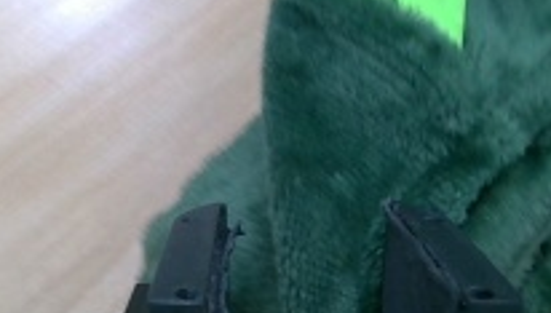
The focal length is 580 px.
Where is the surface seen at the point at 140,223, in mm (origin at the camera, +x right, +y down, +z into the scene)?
(-43, 21, 182)

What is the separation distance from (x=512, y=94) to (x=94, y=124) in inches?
5.51

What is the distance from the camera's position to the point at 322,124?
0.370ft

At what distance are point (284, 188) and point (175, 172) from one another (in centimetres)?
7.8

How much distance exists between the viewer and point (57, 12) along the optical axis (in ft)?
0.77

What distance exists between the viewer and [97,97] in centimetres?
21.1

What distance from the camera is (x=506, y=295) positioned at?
0.07 metres

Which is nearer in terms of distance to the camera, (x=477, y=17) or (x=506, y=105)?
(x=506, y=105)

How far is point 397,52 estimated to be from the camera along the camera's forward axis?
0.398 feet

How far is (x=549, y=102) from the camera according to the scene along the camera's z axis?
0.13 metres

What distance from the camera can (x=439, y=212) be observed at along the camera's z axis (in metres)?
0.10

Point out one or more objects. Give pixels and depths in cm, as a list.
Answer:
- plush (482, 127): 9.9 cm

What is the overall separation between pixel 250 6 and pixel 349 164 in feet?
0.48

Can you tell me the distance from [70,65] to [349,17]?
5.77 inches

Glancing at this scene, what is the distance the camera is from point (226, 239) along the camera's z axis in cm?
10.2

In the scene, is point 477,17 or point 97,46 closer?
point 477,17

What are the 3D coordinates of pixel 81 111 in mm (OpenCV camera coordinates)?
(-69, -16, 207)

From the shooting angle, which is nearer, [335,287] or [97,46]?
[335,287]
